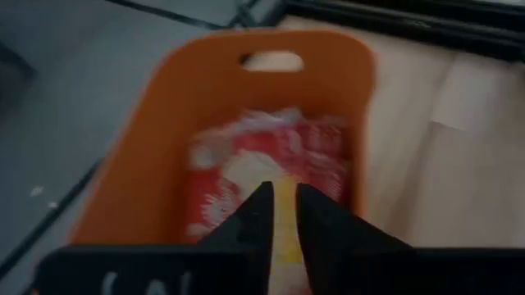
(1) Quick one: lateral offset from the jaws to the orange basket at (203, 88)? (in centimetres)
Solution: 7.5 centimetres left
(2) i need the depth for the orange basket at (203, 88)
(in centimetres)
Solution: approximately 27.8 centimetres
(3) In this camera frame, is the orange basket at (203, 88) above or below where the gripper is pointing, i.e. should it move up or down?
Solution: up
